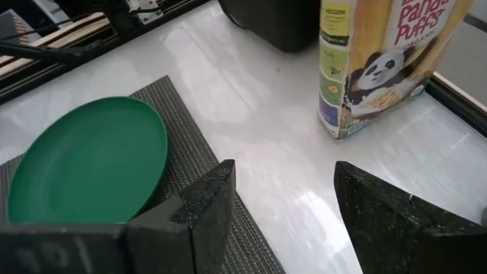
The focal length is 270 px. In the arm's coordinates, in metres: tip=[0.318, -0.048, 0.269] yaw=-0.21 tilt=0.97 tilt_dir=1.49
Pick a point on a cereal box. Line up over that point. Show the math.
Cereal box: pixel (393, 15)
Going straight down, the gripper lands at: (310, 265)
Gap right in the picture: about 0.099 m
Gap up in the picture: about 0.173 m
Picture right, in the arm's axes = (cos(yaw), sin(yaw)) = (cos(-0.21), sin(-0.21)) = (0.978, -0.208)
Picture up, in the arm's axes = (-sin(yaw), cos(yaw)) = (0.208, 0.978)
Move = gap right * picture right + gap up * picture up = 0.099 * (0.978, -0.208) + 0.173 * (0.208, 0.978) = (0.133, 0.149) m
Target = tip + move = (0.318, -0.048) + (0.133, 0.149) = (0.451, 0.101) m
Distance to move = sqrt(0.133^2 + 0.149^2) = 0.200 m
Lined up before moving (within 0.02 m)? 0.200 >= 0.02, so no
